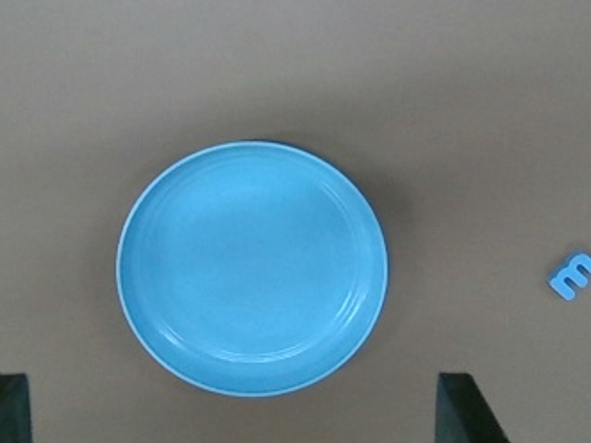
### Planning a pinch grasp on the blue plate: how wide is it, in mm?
196 mm

